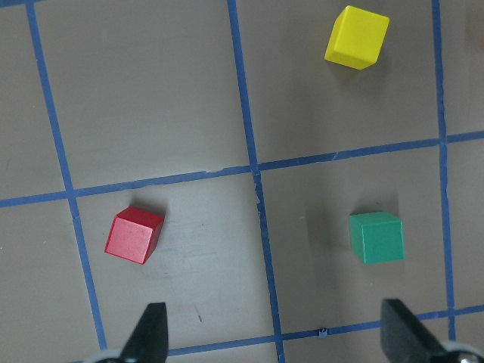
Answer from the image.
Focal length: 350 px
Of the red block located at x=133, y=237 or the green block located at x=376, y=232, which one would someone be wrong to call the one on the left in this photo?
The green block
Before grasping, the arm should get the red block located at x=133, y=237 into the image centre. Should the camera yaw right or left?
Left
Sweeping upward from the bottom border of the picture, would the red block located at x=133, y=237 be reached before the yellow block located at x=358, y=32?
Yes
